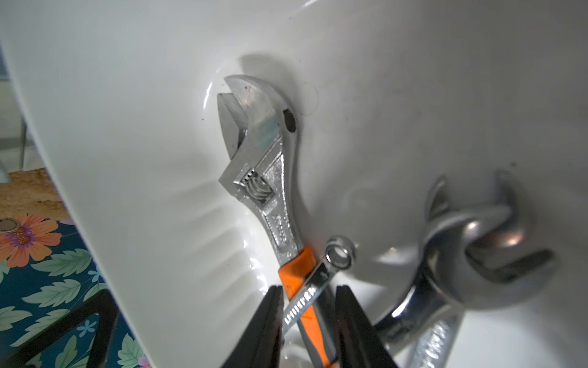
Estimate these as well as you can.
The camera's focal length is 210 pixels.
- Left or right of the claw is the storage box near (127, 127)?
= left
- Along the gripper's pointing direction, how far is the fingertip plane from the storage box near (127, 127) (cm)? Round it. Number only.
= 3
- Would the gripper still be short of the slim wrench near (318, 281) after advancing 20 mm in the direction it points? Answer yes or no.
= No.
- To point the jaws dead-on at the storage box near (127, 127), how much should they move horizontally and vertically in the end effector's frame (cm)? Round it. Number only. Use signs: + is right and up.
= (-7, 7)
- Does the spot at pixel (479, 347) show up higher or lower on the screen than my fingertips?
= Lower.
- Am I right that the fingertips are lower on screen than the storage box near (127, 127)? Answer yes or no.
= Yes.
